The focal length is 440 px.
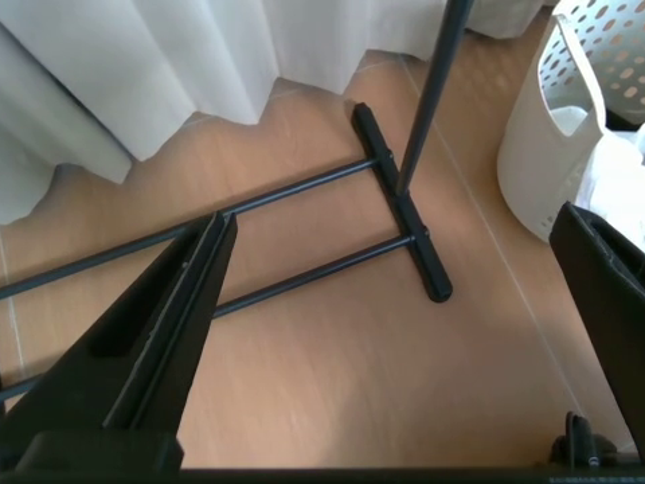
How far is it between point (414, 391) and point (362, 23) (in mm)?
651

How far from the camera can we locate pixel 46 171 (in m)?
0.828

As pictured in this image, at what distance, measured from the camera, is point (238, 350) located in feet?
2.506

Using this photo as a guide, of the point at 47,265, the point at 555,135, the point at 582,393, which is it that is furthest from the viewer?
the point at 47,265

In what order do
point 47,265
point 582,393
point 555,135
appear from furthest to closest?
point 47,265 → point 582,393 → point 555,135

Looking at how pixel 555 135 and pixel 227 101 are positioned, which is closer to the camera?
pixel 555 135

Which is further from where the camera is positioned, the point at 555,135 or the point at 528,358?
the point at 528,358

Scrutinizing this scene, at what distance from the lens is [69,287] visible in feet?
2.686

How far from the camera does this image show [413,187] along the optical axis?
33.28 inches

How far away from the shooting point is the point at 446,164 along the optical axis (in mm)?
860

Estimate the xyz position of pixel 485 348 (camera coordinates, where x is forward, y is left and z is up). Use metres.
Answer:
(0.746, -0.285, -0.186)

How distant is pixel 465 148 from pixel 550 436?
546 millimetres

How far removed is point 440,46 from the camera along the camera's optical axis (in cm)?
43.6

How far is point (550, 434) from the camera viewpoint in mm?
698

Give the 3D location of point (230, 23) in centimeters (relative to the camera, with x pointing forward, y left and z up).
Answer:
(64.7, 13.0, 31.4)

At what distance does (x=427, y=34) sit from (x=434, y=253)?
1.410 ft

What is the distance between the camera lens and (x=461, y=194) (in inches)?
33.00

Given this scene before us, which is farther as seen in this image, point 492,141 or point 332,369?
point 492,141

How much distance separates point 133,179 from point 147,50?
0.900 feet

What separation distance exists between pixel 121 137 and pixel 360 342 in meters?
0.525

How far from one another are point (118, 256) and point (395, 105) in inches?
23.66

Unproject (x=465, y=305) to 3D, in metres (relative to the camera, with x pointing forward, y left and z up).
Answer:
(0.770, -0.257, -0.114)

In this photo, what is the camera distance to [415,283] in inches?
30.99
